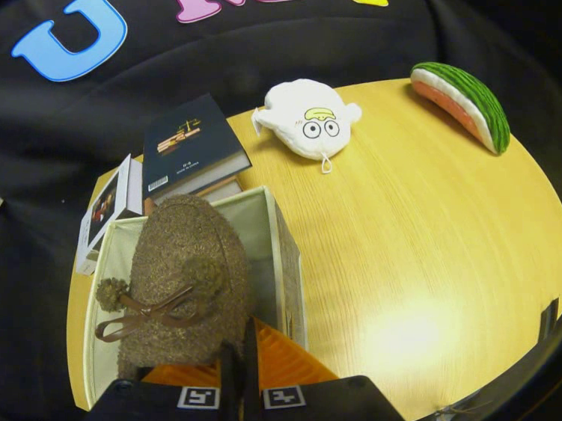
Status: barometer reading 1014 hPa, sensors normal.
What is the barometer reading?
The barometer reads 1014 hPa.

What's the camera depth reading for the point located at (x=108, y=208)?
around 39.2 centimeters

Does the camera see the pale wooden table located at (x=414, y=245) from a shorter distance than the dark hardcover book located at (x=190, y=144)? Yes or no?
yes

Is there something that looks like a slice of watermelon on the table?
Yes, a watermelon slice plush is on the table.

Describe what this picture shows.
A gripper with orange fingers is over a pale box holding a brown fuzzy item with pom-poms, on a wooden table with books, a white plush toy and a watermelon slice plush.

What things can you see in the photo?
I can see a wooden table, a pale box, a brown fuzzy item with pom-poms, books, a white plush toy, a watermelon slice plush and an orange gripper.

